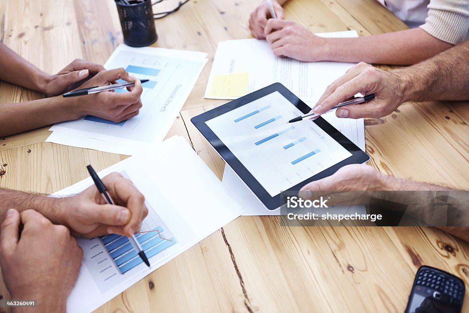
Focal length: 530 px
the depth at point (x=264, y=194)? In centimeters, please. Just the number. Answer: 74
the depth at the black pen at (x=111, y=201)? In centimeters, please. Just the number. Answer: 71
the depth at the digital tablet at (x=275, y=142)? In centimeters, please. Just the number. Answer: 79
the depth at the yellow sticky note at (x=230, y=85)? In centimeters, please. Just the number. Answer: 94
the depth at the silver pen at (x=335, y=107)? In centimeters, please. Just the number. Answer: 82
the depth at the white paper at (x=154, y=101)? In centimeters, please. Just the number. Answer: 92
